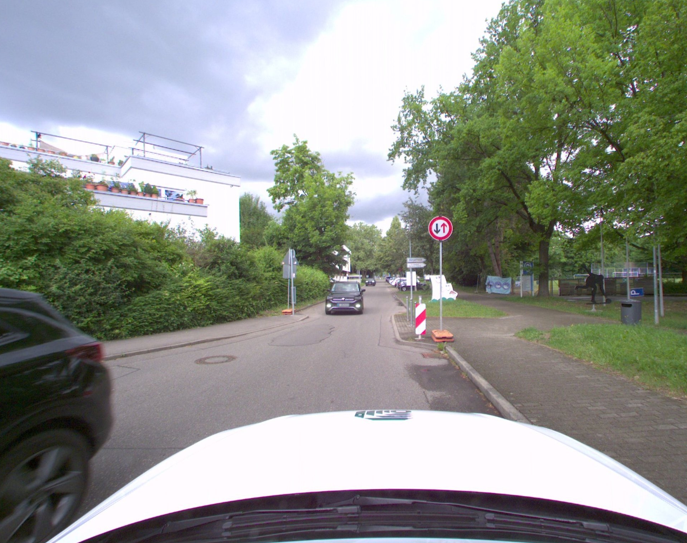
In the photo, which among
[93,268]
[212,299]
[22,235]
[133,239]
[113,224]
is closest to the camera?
[22,235]

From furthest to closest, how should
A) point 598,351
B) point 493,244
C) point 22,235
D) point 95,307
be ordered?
point 493,244
point 22,235
point 598,351
point 95,307

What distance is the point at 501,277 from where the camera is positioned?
34597 millimetres

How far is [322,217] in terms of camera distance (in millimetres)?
33304

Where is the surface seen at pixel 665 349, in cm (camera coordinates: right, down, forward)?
(483, 116, 468)

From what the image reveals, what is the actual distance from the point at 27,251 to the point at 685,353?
12.3 m

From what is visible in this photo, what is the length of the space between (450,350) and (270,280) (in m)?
11.7

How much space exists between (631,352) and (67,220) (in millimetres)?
11930

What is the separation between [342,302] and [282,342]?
7.41 metres

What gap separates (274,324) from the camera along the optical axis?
1267cm

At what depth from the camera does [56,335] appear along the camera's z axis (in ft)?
7.83

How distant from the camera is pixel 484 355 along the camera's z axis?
611 cm

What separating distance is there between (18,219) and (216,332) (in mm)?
5469

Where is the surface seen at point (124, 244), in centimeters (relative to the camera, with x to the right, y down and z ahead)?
(-569, -70, 977)

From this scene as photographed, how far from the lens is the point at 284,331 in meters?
11.2

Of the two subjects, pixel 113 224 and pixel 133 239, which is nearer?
pixel 113 224

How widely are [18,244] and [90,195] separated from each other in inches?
124

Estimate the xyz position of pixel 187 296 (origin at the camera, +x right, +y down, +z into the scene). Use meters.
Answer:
(-4.85, 0.78, 11.47)

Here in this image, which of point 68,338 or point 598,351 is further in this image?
point 598,351

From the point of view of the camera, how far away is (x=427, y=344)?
776 centimetres

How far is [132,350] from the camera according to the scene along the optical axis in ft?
9.44

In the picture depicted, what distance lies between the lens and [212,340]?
31.0 feet

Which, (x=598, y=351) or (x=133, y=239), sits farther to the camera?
(x=133, y=239)
